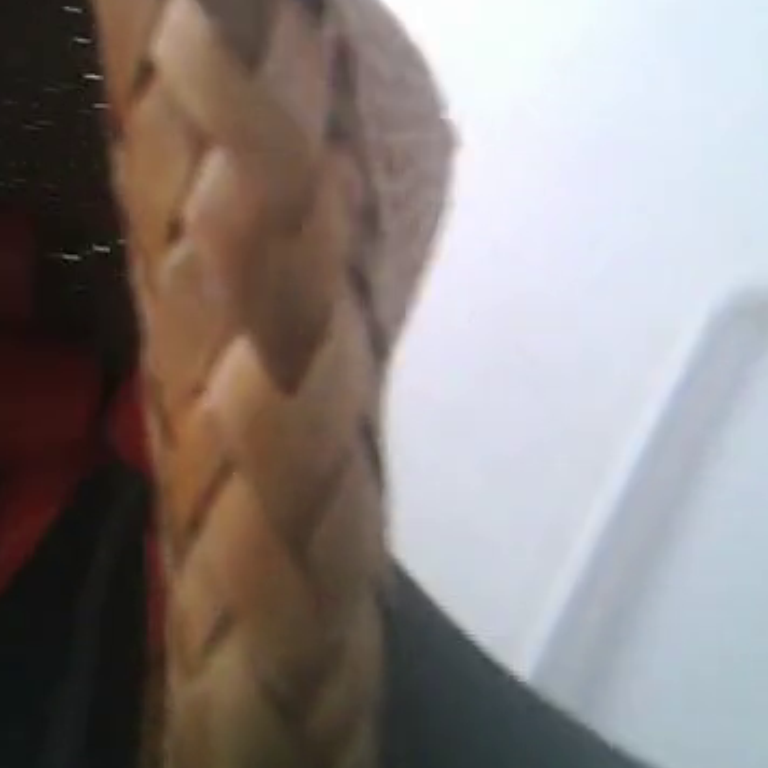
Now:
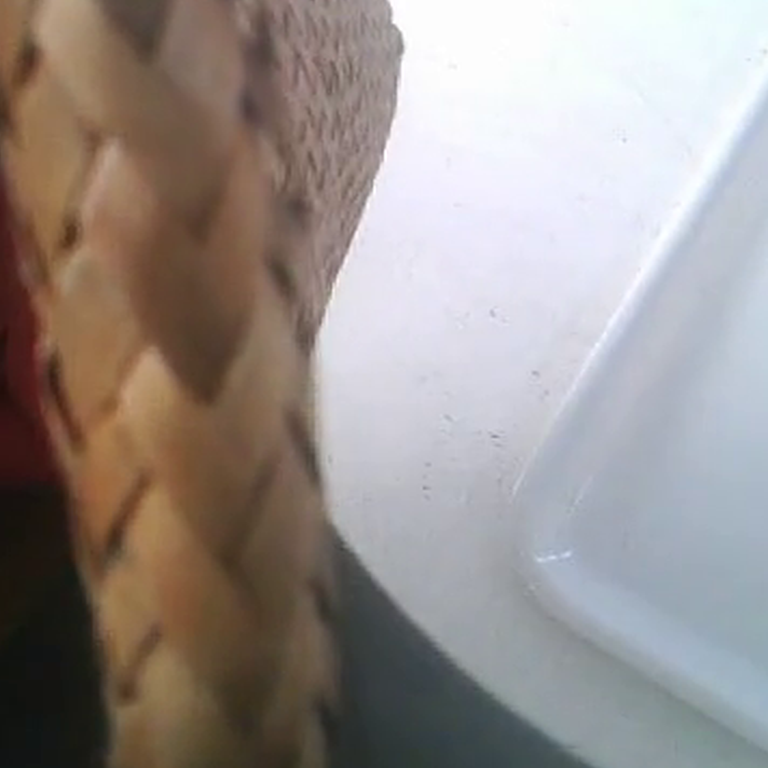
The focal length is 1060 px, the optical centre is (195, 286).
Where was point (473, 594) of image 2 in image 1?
out of view
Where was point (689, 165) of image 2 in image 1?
[574, 520]
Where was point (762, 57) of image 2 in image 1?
[627, 436]
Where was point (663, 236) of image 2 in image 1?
[555, 579]
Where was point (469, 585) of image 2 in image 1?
out of view
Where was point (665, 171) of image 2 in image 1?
[555, 524]
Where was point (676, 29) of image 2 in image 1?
[560, 408]
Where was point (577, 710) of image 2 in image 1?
out of view
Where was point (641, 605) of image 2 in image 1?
out of view
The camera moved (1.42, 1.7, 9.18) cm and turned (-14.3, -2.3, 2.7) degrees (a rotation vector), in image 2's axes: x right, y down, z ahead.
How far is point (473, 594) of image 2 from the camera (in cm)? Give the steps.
In image 1: out of view, so can't triangulate
Depth ≈ 31.2 cm
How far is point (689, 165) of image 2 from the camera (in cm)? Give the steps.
In image 1: (574, 520)
Lens distortion: small
With the camera's turn undone = (574, 520) rotated by (14.3, 2.3, -2.7) degrees = (619, 234)
Parallax in x = 619 - 689 = -70 px
Pixels from centre = 619 - 195 = 424 px
Depth = (focal length × move right - pixels from centre × move ahead) / parallax = (1060 × 1.42 - 424 × 9.18) / (-70) = (1505.2 - 3892.32) / (-70) = -2387.12 / (-70) = 34.1 cm
